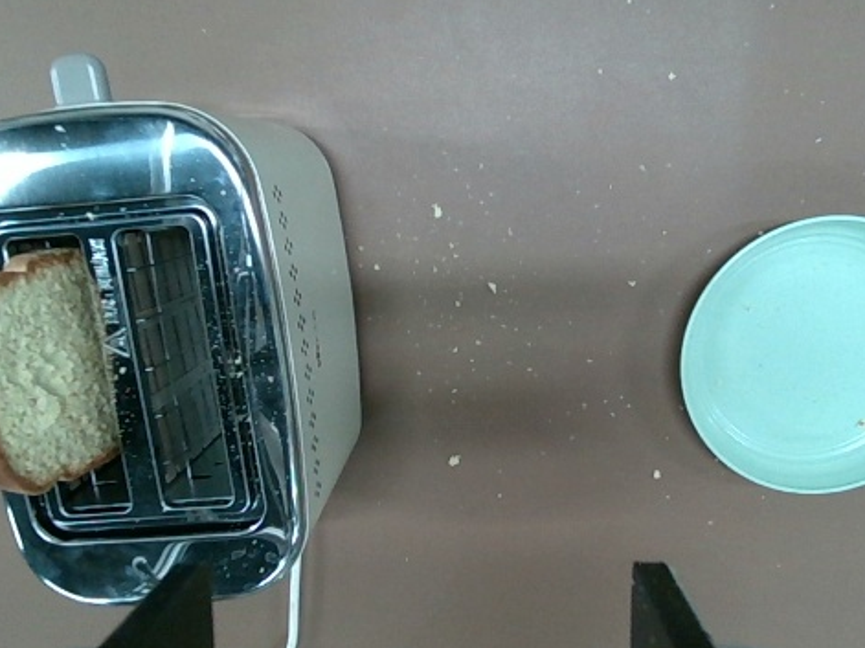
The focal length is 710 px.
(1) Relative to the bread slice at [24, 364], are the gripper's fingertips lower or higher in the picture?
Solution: Lower.
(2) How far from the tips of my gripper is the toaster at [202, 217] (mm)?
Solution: About 216 millimeters.
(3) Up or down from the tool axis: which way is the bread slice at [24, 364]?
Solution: Up.
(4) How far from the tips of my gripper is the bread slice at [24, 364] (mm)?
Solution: About 237 millimeters.
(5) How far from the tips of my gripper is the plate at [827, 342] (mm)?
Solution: About 431 millimeters.
